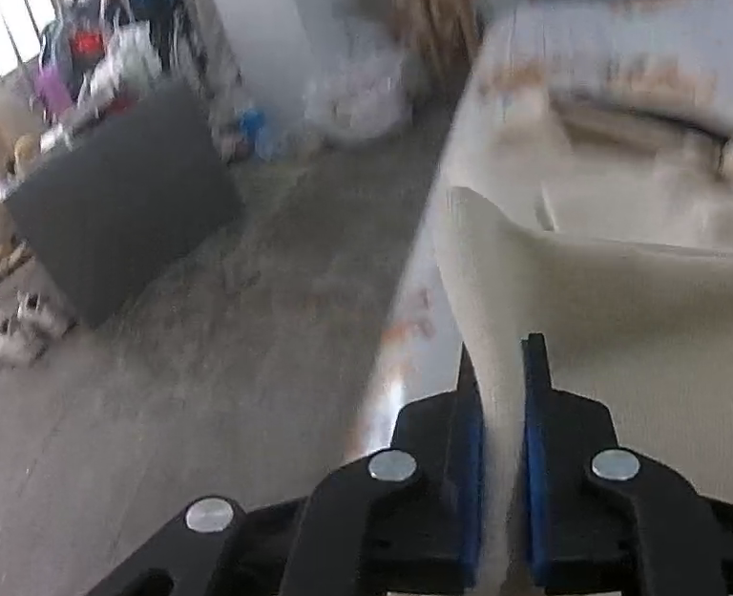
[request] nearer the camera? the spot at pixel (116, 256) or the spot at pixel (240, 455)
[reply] spot at pixel (240, 455)
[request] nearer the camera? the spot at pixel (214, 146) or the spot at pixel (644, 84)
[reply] spot at pixel (644, 84)
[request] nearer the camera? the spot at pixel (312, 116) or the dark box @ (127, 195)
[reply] dark box @ (127, 195)
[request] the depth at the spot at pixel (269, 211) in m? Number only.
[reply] 1.53
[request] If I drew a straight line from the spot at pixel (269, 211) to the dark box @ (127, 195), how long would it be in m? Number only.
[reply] 0.38
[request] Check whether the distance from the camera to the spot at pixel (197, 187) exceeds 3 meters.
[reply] No.
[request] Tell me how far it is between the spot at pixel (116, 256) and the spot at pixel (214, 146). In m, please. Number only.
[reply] 0.38
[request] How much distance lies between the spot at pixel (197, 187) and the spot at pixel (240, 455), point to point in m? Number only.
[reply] 0.77
